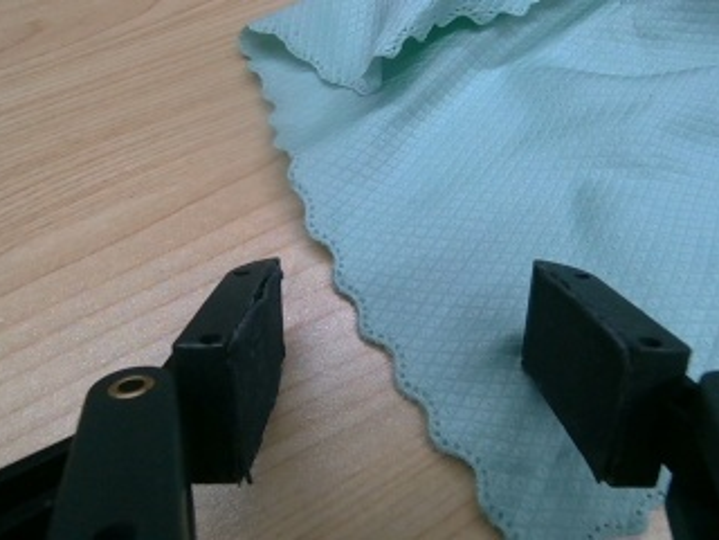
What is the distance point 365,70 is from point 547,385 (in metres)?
0.106

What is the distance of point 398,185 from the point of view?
0.393 feet

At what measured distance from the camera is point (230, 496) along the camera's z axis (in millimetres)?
93

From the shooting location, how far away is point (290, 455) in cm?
9.7

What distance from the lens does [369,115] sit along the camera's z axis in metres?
0.134

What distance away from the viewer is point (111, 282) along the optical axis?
0.117 m

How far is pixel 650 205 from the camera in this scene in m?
0.114

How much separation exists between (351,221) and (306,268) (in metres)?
0.015

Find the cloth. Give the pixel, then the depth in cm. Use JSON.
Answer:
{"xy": [576, 145], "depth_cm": 12.9}

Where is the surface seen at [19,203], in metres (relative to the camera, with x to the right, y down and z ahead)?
(-0.091, -0.018, 0.129)

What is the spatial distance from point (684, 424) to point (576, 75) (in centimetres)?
12.0

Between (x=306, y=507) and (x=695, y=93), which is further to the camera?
(x=695, y=93)

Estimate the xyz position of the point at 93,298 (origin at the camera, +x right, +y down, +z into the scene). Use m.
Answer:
(-0.063, 0.007, 0.115)

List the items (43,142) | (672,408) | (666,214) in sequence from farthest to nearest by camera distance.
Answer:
(43,142) → (666,214) → (672,408)

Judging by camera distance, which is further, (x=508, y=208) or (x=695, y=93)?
(x=695, y=93)

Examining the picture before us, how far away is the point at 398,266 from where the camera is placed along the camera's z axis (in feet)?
0.342

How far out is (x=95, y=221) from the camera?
12.6cm

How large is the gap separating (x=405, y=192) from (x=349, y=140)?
2.2 centimetres
